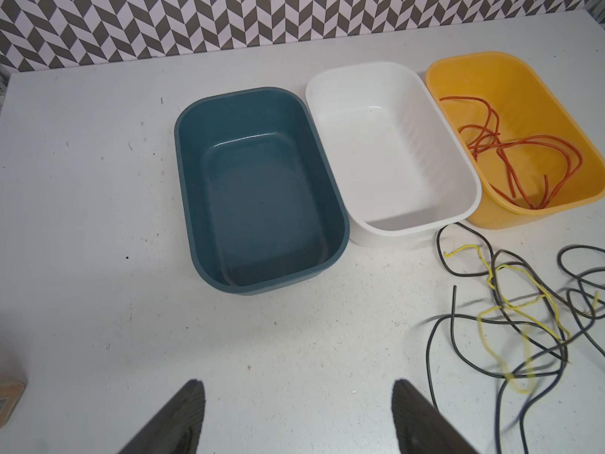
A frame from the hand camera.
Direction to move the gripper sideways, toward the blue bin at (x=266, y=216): left.
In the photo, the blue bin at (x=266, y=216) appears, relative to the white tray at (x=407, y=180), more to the left.
